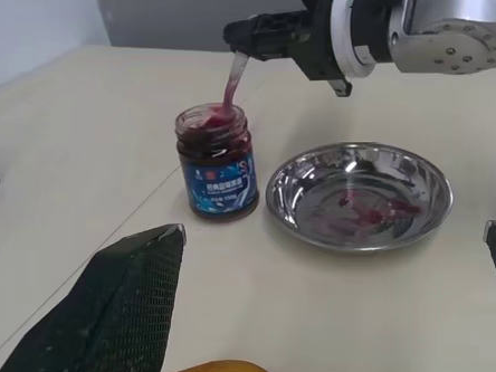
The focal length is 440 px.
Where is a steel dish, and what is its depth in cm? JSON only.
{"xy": [359, 194], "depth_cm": 36.0}
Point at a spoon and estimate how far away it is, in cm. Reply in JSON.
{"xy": [234, 77], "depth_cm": 34.7}
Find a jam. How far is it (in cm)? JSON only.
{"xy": [212, 122], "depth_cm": 31.3}
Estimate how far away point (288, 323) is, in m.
0.264
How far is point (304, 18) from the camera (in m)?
0.295
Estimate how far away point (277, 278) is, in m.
0.295
